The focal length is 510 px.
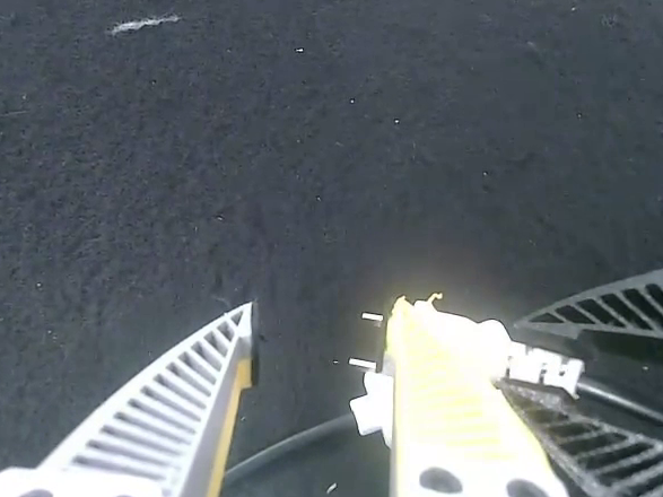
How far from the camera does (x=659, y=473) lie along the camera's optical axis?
0.093 metres

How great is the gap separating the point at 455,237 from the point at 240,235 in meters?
0.088

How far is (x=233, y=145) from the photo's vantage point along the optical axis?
0.227m

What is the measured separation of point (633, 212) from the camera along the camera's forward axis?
220 millimetres

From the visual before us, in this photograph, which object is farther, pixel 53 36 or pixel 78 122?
pixel 53 36

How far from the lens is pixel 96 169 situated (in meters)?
0.218

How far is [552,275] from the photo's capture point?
8.11 inches

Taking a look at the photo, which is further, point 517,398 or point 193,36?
point 193,36

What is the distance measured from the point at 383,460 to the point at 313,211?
9.8 cm

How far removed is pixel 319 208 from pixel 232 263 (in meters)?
0.043

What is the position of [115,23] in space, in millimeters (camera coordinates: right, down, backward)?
(-112, -117, -260)

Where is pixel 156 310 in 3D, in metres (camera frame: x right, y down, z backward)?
(-0.066, 0.023, -0.191)

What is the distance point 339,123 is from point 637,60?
15.5 centimetres

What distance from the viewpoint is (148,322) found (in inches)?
7.42

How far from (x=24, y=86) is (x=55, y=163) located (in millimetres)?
52

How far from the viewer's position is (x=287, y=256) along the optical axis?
203mm

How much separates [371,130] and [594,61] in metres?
0.121

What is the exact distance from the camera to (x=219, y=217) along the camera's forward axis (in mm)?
211

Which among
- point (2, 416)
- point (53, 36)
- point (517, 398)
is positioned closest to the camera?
point (517, 398)

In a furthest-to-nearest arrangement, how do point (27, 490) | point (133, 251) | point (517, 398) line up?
1. point (133, 251)
2. point (517, 398)
3. point (27, 490)

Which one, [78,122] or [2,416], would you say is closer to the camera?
[2,416]

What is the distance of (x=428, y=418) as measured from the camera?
8.5 cm

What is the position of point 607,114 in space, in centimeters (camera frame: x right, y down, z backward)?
(12.7, -6.2, -24.4)
